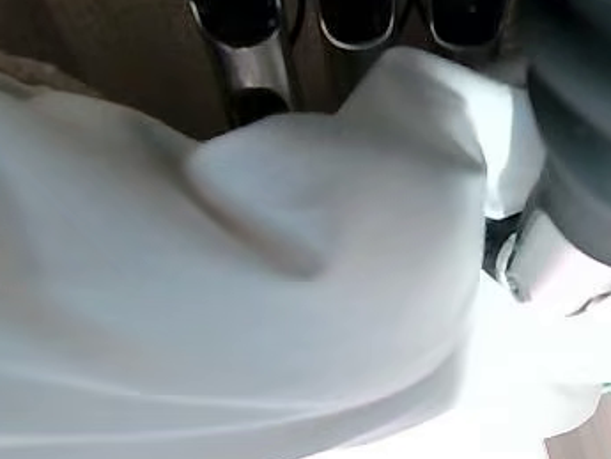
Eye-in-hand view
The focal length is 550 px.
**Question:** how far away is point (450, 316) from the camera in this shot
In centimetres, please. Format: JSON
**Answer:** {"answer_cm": 10.6}

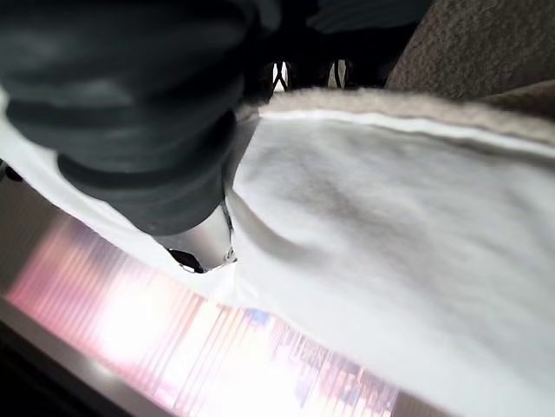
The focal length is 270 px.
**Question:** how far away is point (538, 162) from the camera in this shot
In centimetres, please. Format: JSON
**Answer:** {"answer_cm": 7.7}

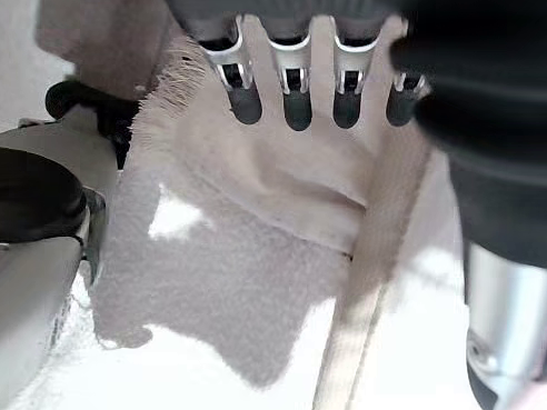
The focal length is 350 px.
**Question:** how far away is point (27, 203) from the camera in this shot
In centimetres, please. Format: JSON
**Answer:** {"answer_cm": 22.4}

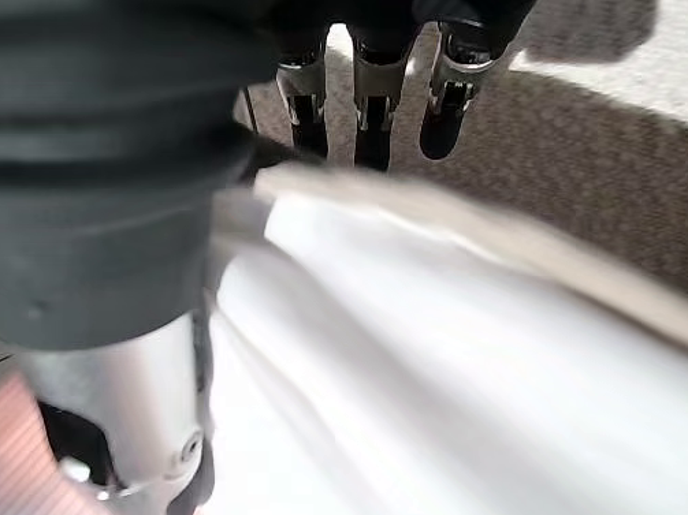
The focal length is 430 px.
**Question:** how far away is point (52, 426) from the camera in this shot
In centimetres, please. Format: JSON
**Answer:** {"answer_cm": 7.1}

